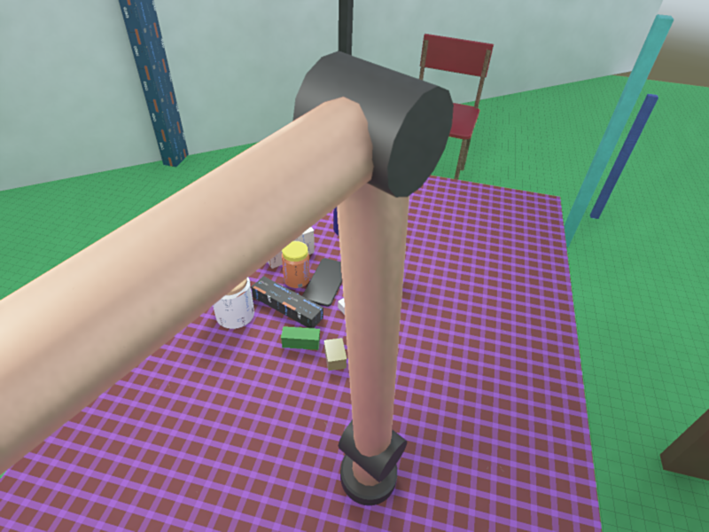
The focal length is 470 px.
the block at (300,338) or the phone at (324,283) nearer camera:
The block
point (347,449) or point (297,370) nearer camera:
Point (347,449)
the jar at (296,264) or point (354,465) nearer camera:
Point (354,465)
